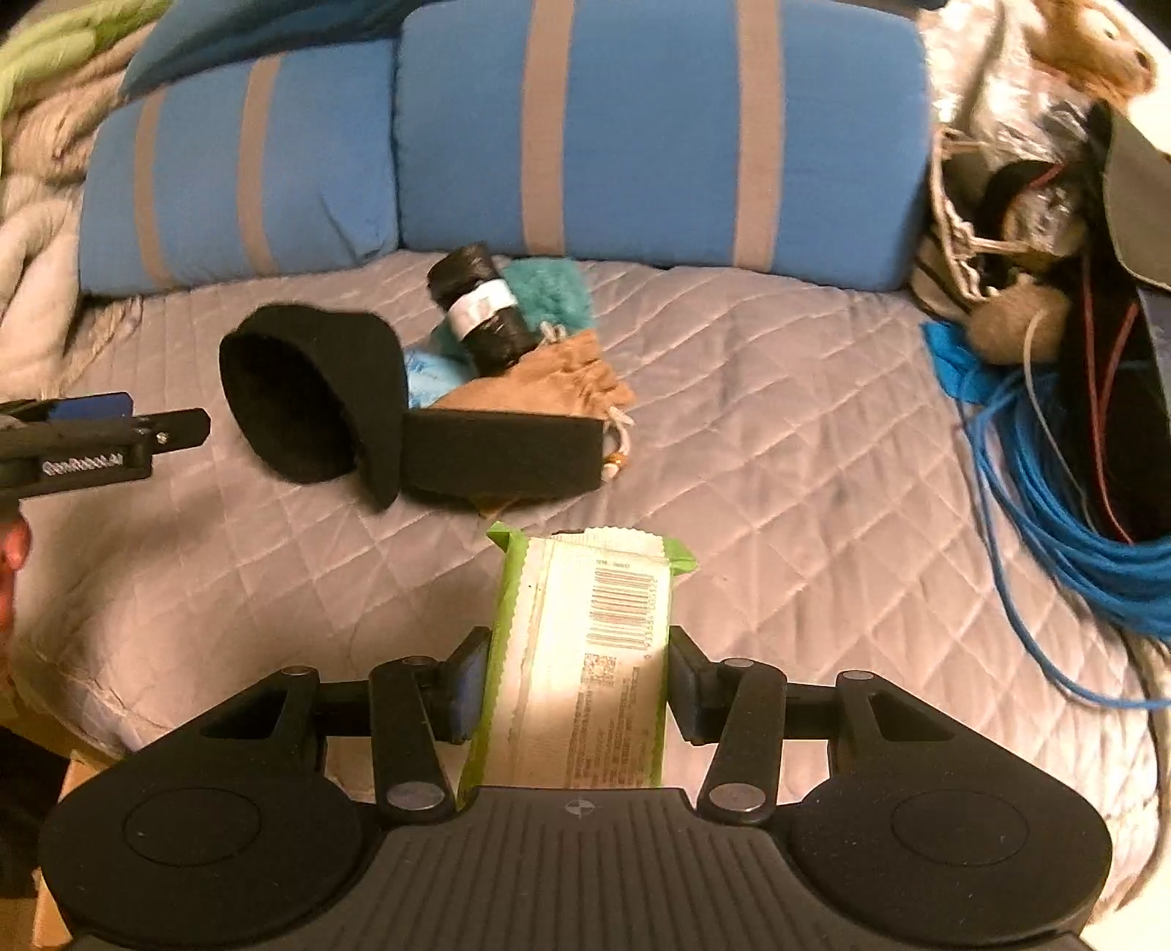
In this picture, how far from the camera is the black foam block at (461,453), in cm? roughly 28.6 centimetres
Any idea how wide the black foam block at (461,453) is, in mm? roughly 46 millimetres
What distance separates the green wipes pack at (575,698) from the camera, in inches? roughly 4.9 inches
